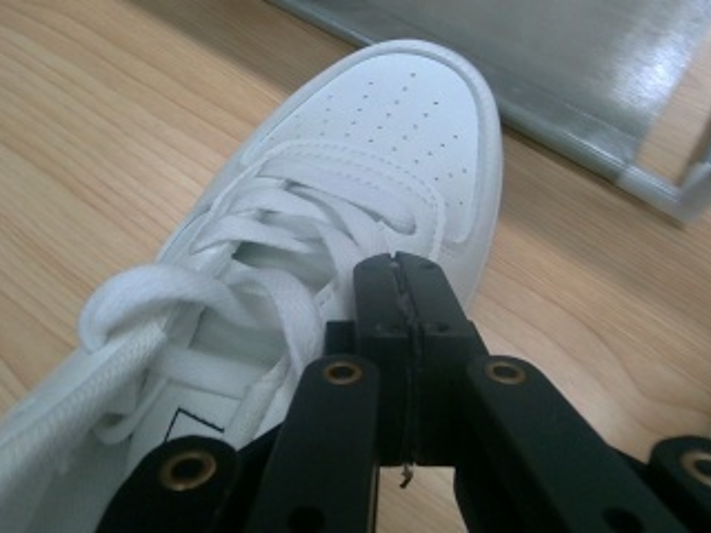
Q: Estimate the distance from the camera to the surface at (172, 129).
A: 226 millimeters
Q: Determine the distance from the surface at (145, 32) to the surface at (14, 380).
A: 182 millimeters
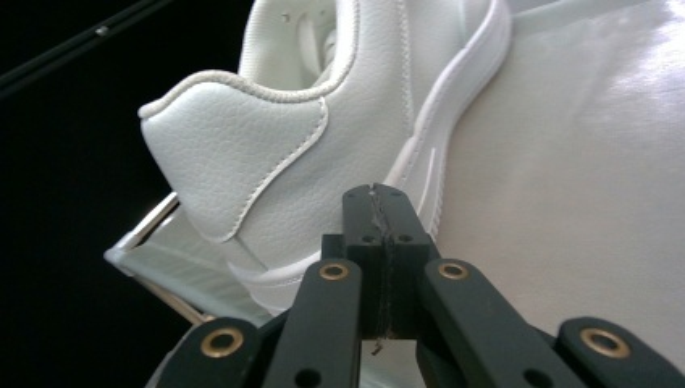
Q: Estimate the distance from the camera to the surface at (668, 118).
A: 135 millimeters
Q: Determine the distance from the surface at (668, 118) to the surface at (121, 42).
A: 1166 millimeters
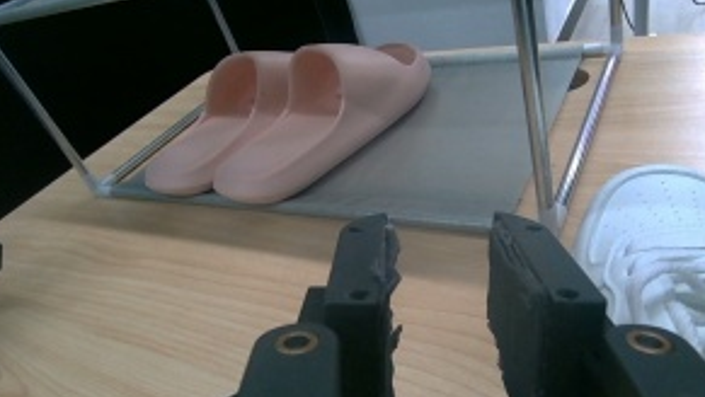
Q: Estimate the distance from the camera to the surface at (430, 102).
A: 505 millimeters
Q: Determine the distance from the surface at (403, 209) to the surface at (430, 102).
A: 163 millimeters
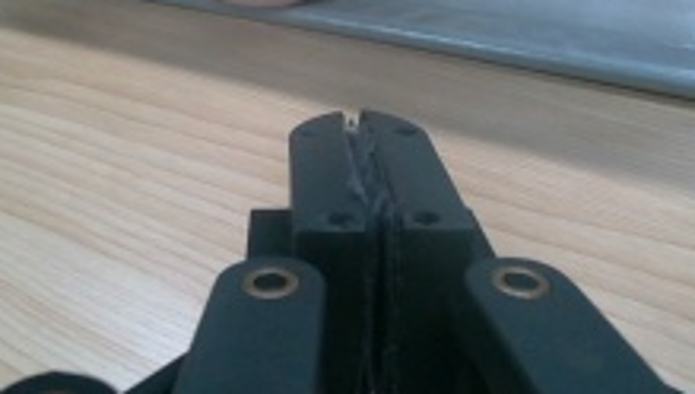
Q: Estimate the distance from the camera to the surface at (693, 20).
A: 285 millimeters
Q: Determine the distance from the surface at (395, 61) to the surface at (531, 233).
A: 105 millimeters
